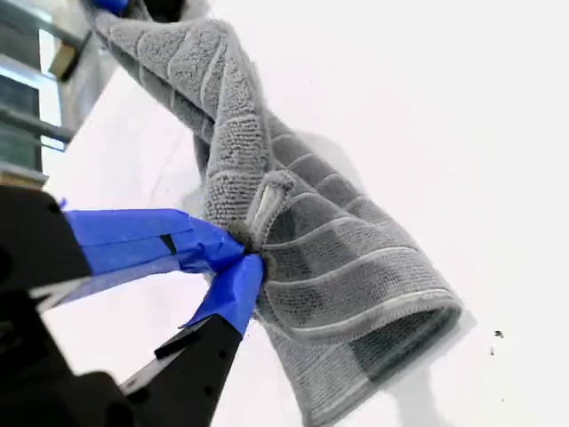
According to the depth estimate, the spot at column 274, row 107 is 331 mm from the camera.
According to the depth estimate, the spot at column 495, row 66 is 213 mm from the camera.
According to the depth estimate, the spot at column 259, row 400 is 258 mm from the camera.
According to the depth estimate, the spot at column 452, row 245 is 202 mm from the camera.
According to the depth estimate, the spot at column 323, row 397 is 220 mm from the camera.
